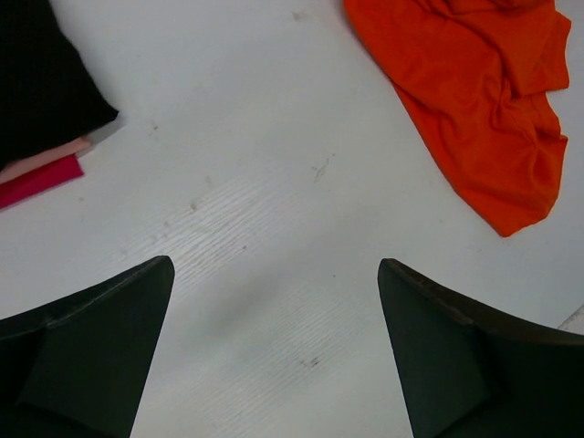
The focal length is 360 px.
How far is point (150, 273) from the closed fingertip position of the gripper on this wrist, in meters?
0.049

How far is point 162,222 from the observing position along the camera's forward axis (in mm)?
338

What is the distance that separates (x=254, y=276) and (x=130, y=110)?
0.655ft

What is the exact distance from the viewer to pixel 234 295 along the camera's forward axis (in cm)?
34.1

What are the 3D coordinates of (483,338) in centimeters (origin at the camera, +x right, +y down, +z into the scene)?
(4.0, 2.3, 7.3)

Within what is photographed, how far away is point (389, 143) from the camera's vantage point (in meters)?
0.378

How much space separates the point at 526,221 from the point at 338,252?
8.40 inches

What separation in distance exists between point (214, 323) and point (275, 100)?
0.749 feet

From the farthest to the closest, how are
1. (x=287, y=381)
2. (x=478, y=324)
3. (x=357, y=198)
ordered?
(x=357, y=198)
(x=287, y=381)
(x=478, y=324)

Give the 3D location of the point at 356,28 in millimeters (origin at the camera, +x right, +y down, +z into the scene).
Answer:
(71, -205, 370)

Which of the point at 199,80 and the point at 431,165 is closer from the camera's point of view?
the point at 199,80

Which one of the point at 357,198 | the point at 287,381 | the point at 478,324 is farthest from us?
the point at 357,198

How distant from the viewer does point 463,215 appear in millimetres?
383

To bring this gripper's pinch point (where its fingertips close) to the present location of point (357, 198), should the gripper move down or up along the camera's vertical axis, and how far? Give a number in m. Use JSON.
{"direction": "up", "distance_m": 0.044}

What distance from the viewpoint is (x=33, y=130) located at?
282 millimetres

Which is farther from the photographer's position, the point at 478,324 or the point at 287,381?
the point at 287,381

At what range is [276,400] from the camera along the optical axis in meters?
0.337

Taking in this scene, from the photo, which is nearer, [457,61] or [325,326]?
[325,326]

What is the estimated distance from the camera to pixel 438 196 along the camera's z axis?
1.248 ft

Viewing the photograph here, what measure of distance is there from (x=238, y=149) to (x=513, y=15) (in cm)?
32.9

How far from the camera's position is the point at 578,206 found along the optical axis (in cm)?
40.4

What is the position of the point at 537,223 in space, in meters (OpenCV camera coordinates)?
(0.278, -0.002, 0.395)

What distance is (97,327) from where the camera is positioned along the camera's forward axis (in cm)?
9.1

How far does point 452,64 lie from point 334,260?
24.8cm

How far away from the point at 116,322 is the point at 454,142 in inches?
14.52

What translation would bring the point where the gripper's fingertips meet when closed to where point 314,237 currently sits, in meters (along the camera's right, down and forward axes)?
(0.031, -0.004, 0.208)

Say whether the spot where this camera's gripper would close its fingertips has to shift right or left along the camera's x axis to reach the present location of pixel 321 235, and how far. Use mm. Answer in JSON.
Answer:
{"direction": "right", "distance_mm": 39}
